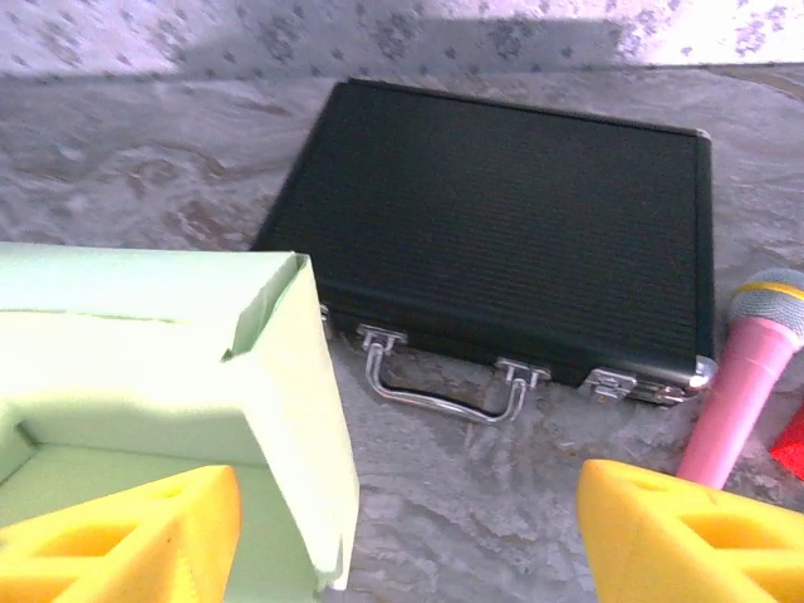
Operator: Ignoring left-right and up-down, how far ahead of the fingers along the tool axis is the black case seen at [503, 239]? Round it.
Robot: Around 9 inches to go.
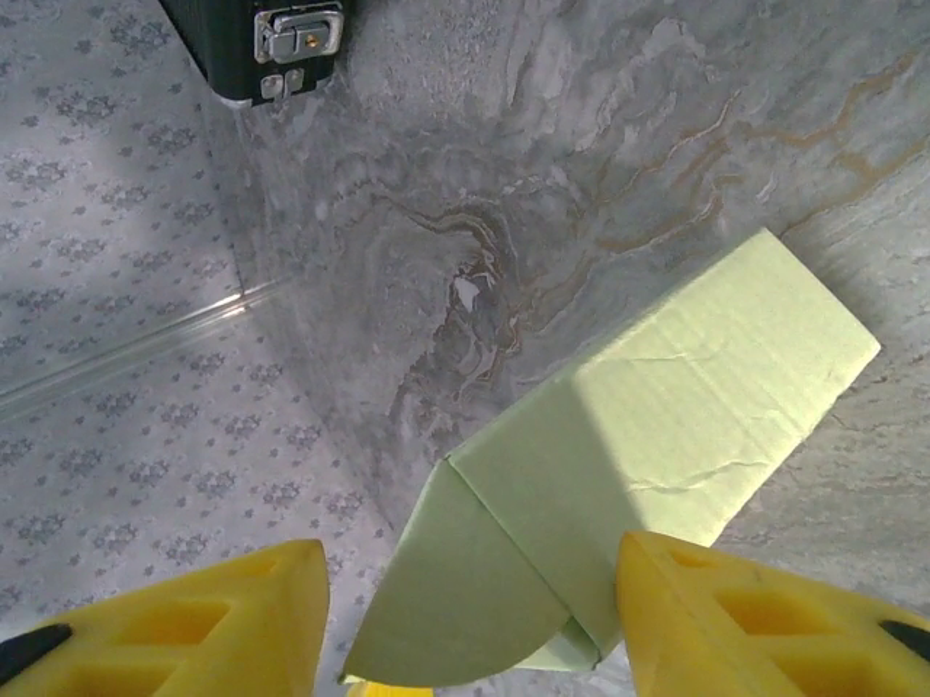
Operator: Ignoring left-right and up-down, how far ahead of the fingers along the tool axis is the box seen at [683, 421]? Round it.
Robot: Around 1 inch to go.
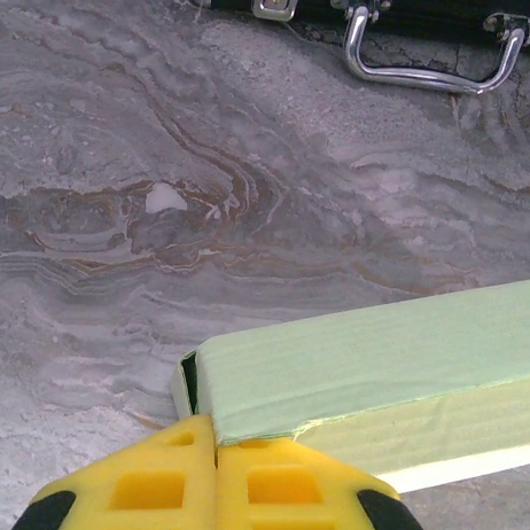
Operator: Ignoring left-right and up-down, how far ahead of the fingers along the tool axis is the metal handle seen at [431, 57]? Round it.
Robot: Around 10 inches to go.
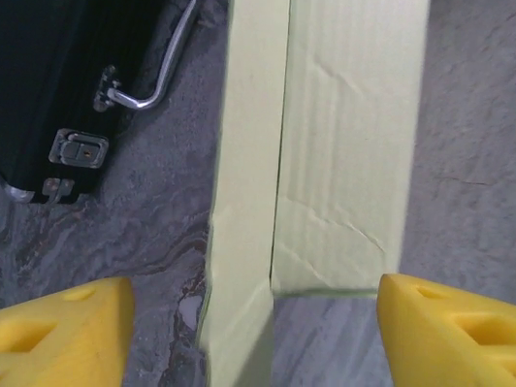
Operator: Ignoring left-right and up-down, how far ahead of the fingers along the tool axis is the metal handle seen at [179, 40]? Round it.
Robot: Around 8 inches to go.
